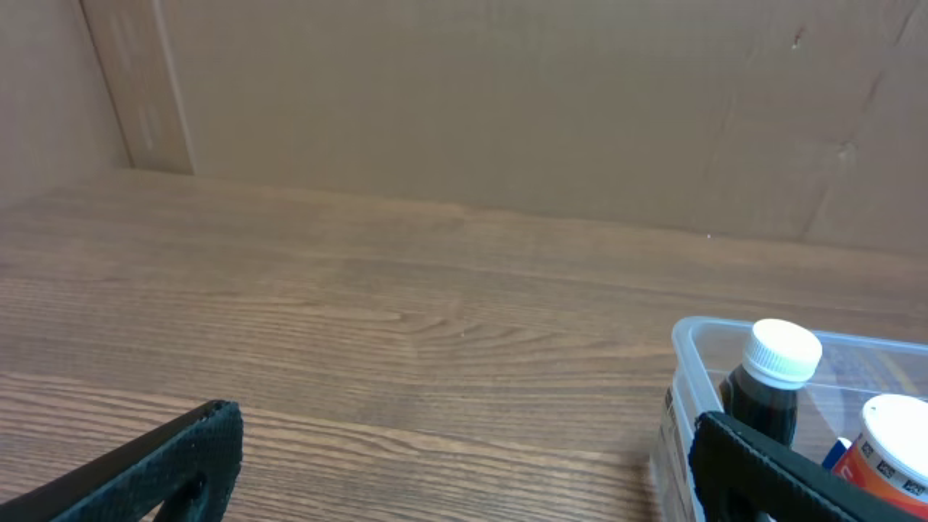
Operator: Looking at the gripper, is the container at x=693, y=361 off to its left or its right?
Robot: I'm going with right.
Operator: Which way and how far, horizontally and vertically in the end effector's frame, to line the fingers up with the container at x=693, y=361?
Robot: Move the gripper 11.2 cm right and 7.3 cm down.
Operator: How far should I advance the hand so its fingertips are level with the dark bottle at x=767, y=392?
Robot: Something like 10.3 cm.
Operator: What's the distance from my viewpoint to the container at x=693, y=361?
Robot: The container at x=693, y=361 sits about 22.9 cm away.
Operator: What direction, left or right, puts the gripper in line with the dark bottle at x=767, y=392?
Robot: Right, no doubt.
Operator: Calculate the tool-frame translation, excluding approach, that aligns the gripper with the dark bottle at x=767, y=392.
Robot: It's 14.5 cm right and 8.2 cm down.
